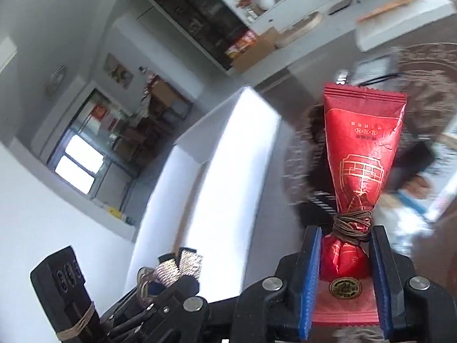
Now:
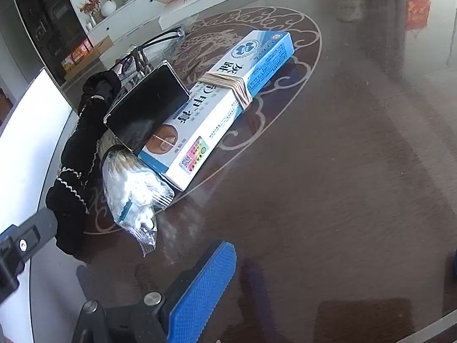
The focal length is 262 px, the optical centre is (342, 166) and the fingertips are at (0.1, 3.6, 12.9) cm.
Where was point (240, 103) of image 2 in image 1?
out of view
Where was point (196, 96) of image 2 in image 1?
[440, 156]
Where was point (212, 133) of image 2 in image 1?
[456, 187]
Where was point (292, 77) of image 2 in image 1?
out of view
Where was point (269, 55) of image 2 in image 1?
out of view
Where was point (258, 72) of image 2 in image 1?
out of view
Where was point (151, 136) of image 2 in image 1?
[406, 181]
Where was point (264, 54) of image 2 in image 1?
out of view
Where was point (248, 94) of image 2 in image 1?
out of view
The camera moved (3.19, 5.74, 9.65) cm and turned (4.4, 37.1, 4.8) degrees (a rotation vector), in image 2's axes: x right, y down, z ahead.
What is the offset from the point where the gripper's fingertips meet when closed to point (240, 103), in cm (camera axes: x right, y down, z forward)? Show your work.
Same point in image 1: out of view, so can't triangulate
Depth ~ 17.0 cm
Right of the camera ~ -7.2 cm
Down from the camera ~ -4.5 cm
Offset = (right, down, depth) - fingertips = (-7.2, -4.5, 17.0) - (0.1, 3.6, 12.9) = (-7.3, -8.1, 4.1) cm
Between the fingers? no
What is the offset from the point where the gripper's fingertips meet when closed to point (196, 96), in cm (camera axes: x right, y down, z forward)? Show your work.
Same point in image 1: (440, 156)
Lens distortion: too large to triangulate
Depth ~ 16.0 cm
Right of the camera ~ -10.4 cm
Down from the camera ~ -5.0 cm
Offset = (right, down, depth) - fingertips = (-10.4, -5.0, 16.0) - (0.1, 3.6, 12.9) = (-10.5, -8.6, 3.1) cm
Between the fingers? no
